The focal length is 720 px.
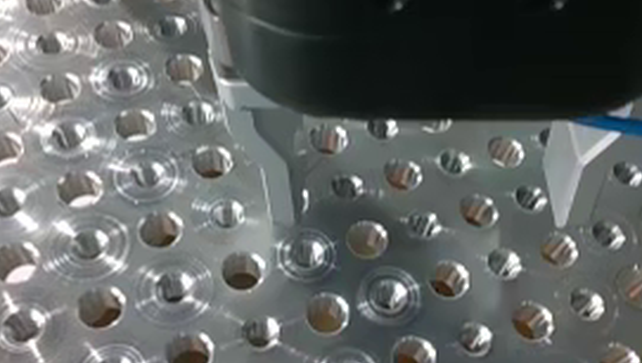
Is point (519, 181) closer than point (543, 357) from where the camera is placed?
No

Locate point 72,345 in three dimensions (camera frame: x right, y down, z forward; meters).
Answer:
(-0.048, 0.032, 0.144)

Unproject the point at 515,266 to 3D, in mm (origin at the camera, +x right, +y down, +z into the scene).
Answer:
(44, 20, 162)

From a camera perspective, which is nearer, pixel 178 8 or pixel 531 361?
pixel 531 361

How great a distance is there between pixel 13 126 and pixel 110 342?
2.24 inches

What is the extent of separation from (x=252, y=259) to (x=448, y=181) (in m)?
0.051

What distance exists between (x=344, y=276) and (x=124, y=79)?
0.238ft

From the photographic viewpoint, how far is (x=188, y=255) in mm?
156

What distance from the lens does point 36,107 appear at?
0.172m

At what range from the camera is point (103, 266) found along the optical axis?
153 mm

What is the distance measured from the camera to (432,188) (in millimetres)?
170

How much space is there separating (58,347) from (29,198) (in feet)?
0.113

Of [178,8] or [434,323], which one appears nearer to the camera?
[434,323]

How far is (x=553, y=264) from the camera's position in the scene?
16.3cm

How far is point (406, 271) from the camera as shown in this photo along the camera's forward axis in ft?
0.520

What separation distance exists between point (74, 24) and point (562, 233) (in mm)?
131

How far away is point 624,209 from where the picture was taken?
17.2cm

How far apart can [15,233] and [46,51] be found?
0.050 metres

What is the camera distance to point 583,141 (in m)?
0.143

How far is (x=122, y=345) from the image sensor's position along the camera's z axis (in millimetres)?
145

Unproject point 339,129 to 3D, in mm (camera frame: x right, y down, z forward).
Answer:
(5, -13, 176)
